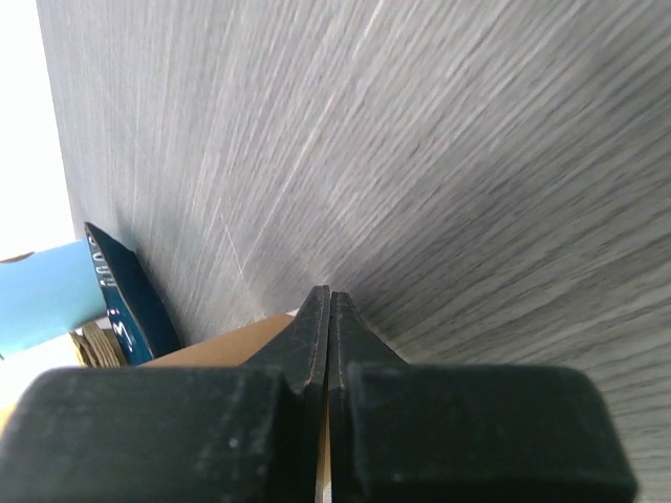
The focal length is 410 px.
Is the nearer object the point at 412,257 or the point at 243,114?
the point at 412,257

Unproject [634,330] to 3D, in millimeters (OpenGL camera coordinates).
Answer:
(61, -16, -84)

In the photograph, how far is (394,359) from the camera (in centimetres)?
8.4

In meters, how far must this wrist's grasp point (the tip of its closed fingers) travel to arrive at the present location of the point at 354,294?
0.010

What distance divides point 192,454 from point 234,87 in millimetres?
159

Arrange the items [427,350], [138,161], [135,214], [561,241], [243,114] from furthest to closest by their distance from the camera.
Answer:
[135,214], [138,161], [243,114], [427,350], [561,241]

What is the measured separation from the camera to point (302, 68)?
0.131 m

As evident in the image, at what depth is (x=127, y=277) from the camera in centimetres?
35.6

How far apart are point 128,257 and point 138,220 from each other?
0.055 meters

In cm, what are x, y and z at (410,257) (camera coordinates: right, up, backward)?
(2.2, -0.2, -12.4)

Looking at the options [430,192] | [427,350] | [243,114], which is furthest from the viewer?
[243,114]

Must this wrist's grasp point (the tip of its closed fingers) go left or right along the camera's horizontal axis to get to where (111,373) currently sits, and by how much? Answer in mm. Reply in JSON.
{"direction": "left", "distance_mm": 16}

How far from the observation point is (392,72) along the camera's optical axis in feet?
0.349

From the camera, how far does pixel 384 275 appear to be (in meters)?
0.135

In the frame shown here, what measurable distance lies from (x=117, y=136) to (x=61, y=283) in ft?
0.826

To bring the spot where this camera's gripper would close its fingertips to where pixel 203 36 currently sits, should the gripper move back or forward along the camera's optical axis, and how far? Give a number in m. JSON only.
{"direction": "forward", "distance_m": 0.019}

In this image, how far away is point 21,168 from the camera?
54.8cm

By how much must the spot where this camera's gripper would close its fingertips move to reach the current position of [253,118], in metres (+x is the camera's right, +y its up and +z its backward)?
(-0.030, 0.070, -0.013)

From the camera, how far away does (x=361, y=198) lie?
13.1 cm

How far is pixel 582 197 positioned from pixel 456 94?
0.118 ft

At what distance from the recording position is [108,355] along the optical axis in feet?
1.468

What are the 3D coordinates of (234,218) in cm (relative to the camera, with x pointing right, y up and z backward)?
(-5.1, 1.6, -20.4)

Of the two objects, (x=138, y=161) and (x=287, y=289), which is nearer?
(x=287, y=289)

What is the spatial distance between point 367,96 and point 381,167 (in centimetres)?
2.0

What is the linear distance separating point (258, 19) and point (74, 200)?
20.57 inches

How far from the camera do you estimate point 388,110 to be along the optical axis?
0.366ft

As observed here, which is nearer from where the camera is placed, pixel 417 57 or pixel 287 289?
pixel 417 57
